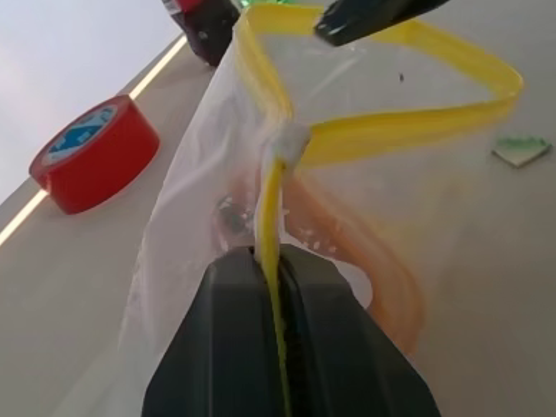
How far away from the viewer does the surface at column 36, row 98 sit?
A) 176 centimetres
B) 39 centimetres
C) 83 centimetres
C
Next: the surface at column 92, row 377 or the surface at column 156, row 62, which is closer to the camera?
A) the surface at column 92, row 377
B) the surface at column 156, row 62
A
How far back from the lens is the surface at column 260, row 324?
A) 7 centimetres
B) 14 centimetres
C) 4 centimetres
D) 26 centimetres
A
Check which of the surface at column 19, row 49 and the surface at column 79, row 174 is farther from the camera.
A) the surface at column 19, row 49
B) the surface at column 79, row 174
A
